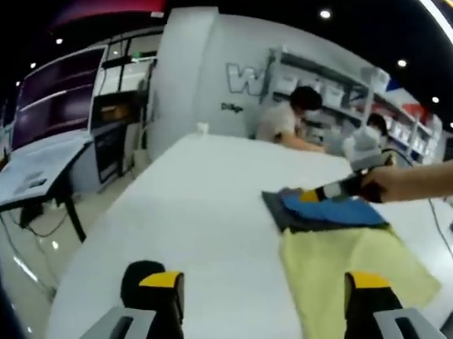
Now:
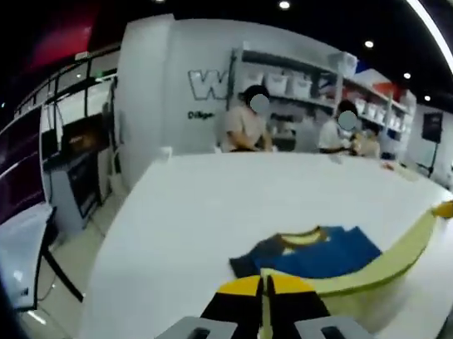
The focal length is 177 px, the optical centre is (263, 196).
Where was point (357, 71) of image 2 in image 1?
[388, 89]
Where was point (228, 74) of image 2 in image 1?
[265, 73]
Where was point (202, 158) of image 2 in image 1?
[235, 139]
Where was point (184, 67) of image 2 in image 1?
[223, 59]
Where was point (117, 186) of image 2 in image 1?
[140, 161]
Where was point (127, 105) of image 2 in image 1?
[163, 86]
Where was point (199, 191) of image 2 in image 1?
[233, 160]
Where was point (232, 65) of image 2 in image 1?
[269, 64]
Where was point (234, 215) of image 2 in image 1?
[265, 181]
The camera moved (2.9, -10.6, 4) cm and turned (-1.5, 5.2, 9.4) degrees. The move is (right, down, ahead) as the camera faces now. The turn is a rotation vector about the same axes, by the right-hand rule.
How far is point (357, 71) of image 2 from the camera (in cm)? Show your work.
In image 1: (388, 89)
Lens distortion: too large to triangulate
Depth ≈ 277.5 cm
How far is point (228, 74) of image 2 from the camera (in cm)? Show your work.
In image 1: (265, 73)
Lens distortion: too large to triangulate
Depth ≈ 213.4 cm
